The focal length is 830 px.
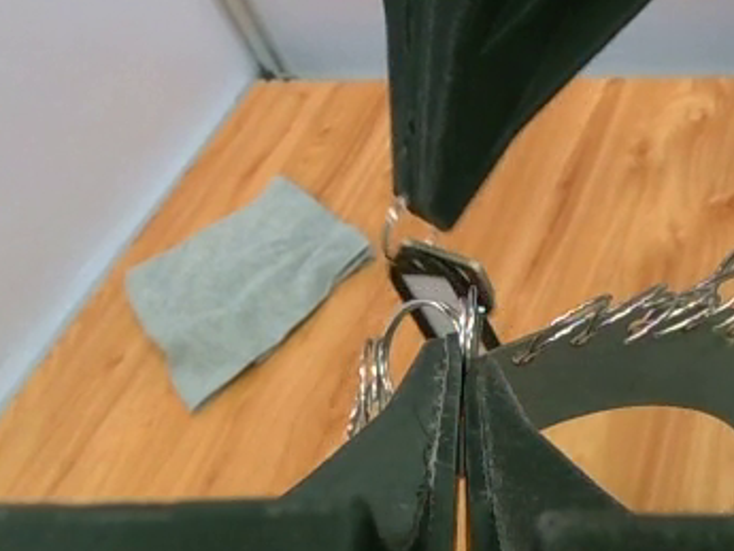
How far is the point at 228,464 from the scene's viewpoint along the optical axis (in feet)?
2.15

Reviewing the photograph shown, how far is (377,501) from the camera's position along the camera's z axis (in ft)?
0.27

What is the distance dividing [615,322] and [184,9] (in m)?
0.91

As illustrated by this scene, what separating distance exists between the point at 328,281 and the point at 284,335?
60mm

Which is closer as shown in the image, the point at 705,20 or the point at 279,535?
the point at 279,535

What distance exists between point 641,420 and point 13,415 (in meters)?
0.56

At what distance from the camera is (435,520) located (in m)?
0.08

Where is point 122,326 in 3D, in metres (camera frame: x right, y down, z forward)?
(-0.229, 0.048, 0.818)

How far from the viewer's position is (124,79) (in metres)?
0.91

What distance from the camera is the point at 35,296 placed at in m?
0.85

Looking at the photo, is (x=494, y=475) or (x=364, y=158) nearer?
(x=494, y=475)

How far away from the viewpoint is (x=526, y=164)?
0.75 m

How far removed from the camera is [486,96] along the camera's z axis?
0.17 m

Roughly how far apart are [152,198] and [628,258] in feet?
1.78

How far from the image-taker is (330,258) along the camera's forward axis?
74.1cm

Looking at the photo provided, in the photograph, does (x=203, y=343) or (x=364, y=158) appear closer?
(x=203, y=343)

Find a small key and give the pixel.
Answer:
[437,264]

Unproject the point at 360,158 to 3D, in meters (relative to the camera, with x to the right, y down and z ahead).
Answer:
(-0.005, -0.119, 0.852)
